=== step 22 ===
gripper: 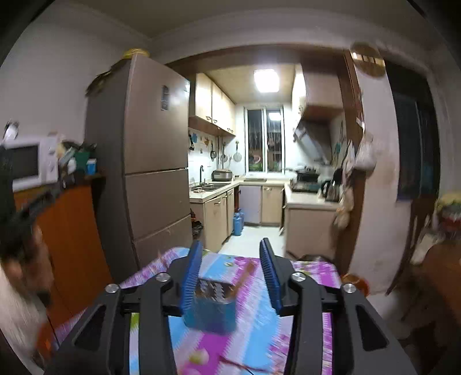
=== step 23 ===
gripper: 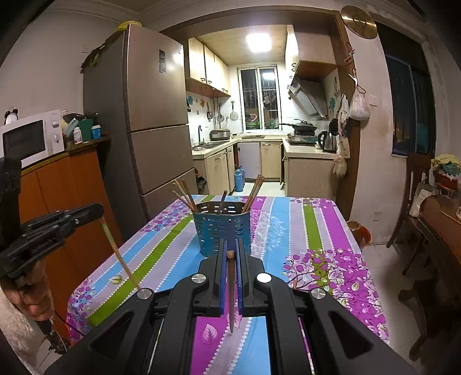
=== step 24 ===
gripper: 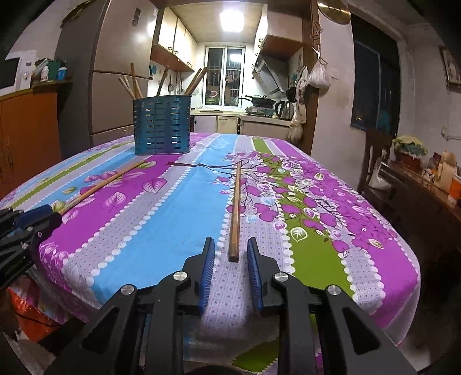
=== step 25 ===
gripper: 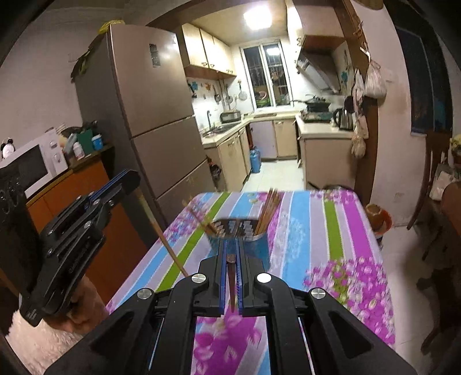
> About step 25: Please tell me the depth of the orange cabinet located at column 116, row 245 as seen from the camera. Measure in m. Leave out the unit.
0.868
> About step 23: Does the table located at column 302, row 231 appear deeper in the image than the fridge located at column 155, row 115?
no
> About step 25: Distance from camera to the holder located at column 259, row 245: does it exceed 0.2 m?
yes
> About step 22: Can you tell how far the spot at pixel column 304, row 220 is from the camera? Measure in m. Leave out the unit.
1.464
